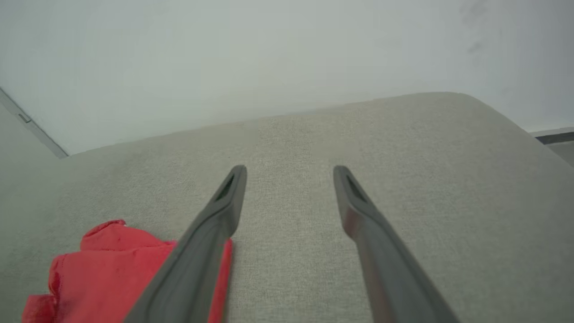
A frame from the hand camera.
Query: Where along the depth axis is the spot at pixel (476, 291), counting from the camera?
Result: about 18.2cm
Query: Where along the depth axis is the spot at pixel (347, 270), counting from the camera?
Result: about 21.4cm
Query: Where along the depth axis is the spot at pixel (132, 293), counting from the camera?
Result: about 21.2cm
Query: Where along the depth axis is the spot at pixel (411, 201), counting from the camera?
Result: about 25.4cm
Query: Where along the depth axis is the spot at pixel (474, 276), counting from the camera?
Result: about 19.0cm
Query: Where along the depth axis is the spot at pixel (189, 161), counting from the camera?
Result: about 40.8cm
